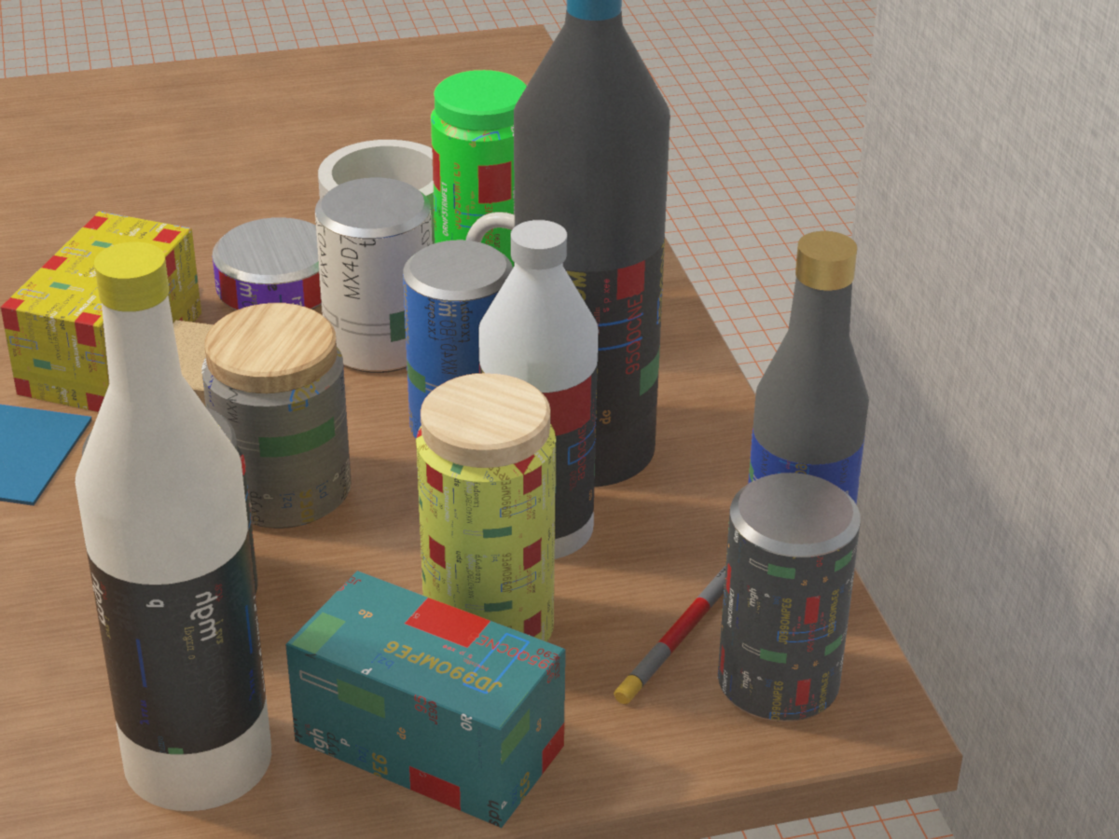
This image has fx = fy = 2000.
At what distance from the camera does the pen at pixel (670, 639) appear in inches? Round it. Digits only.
43

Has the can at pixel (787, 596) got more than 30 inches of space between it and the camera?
Yes.

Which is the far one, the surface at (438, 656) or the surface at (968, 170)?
surface at (968, 170)

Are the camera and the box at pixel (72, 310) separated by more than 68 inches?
No.

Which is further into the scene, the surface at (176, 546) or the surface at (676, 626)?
surface at (676, 626)

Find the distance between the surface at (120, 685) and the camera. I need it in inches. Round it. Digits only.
38

